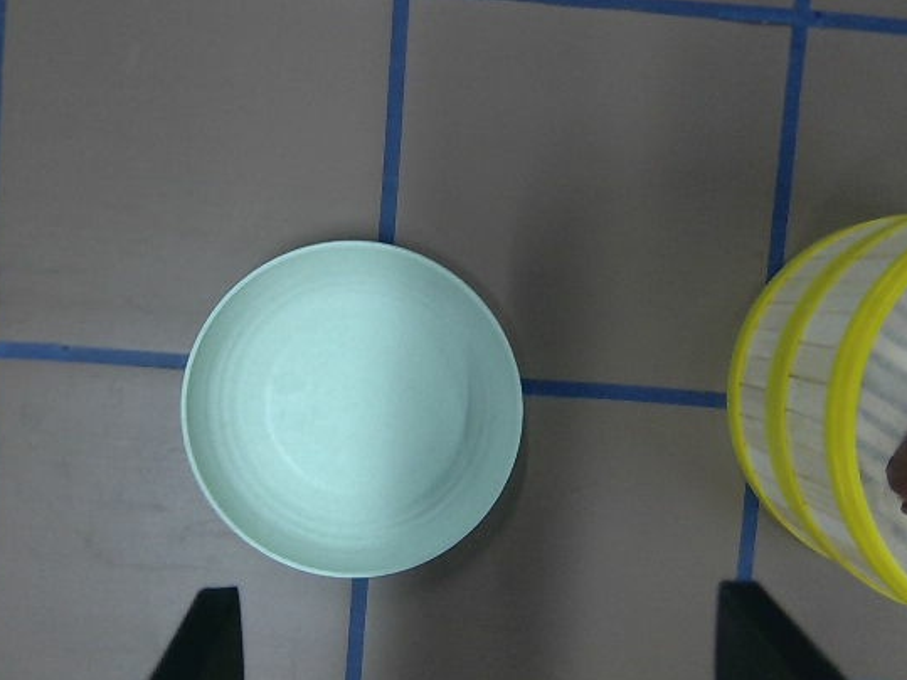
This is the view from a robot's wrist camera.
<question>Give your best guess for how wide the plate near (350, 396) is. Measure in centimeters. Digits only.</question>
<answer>20.1</answer>
